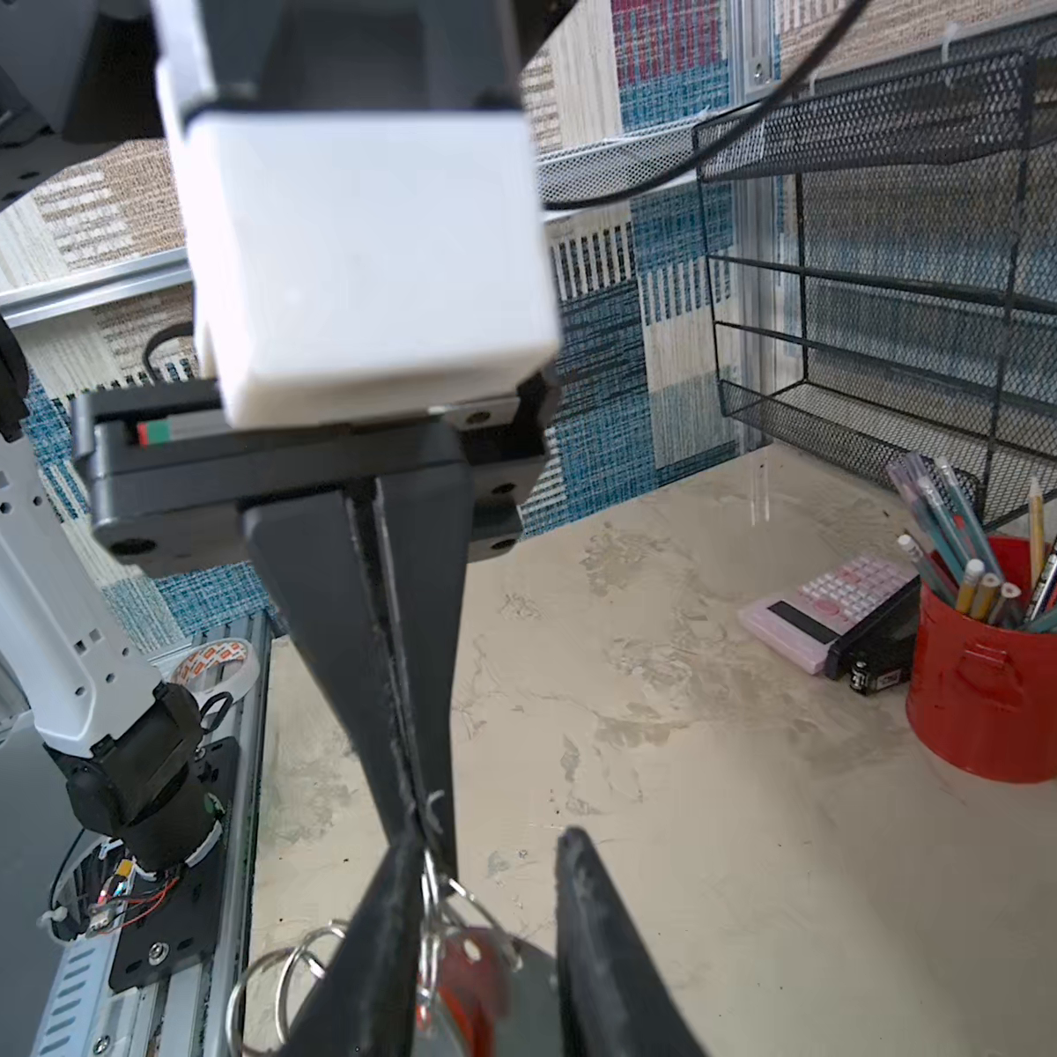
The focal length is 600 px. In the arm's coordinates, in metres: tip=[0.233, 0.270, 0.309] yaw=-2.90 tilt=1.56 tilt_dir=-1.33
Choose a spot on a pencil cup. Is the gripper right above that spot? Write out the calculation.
Pencil cup: pixel (997, 698)
Spot straight below the gripper: (485, 860)
Error right in the picture ≈ 0.260 m
Error up in the picture ≈ 0.202 m
Picture right, in the arm's axes = (cos(yaw), sin(yaw)) = (cos(-2.90), sin(-2.90)) = (-0.971, -0.239)
Picture up, in the arm's axes = (-sin(yaw), cos(yaw)) = (0.239, -0.971)
Move = error right × picture right + error up × picture up = 0.260 × (-0.971, -0.239) + 0.202 × (0.239, -0.971) = (-0.204, -0.258) m
Target = tip + move = (0.233, 0.270) + (-0.204, -0.258) = (0.029, 0.012) m
Distance to move = √((-0.204)² + (-0.258)²) = 0.329 m
Lined up (within 0.02 m)? 0.329 ≥ 0.02, so no
